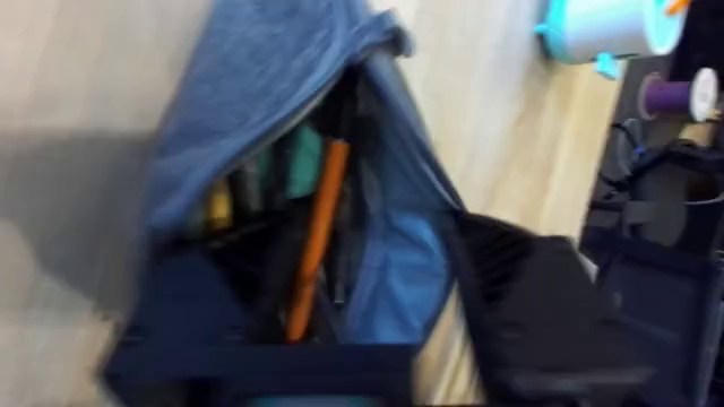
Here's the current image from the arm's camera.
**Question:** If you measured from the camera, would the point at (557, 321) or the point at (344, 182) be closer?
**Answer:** point at (557, 321)

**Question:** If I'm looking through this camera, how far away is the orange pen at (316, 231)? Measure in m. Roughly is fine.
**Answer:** 0.21

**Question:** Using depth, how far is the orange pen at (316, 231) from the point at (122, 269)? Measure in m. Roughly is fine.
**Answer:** 0.09

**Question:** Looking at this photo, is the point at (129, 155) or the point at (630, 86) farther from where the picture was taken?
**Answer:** point at (630, 86)

